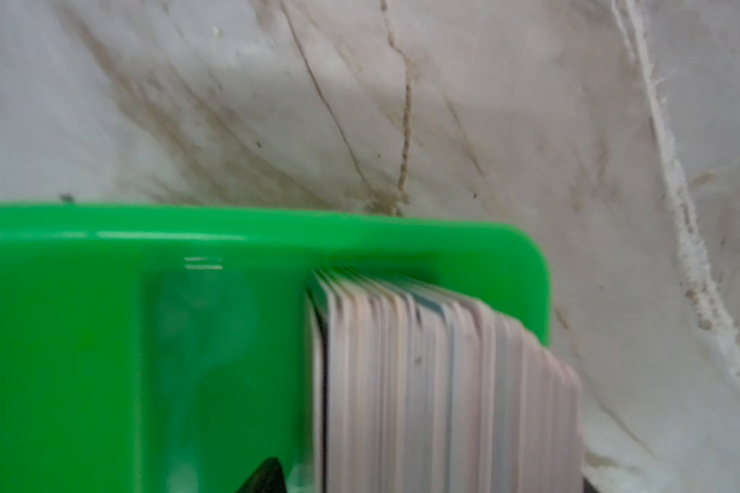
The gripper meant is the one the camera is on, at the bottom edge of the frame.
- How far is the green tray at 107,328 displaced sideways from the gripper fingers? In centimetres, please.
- Approximately 7.3cm to the left.
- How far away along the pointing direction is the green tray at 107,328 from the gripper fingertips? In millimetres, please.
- The green tray at 107,328: 10mm.
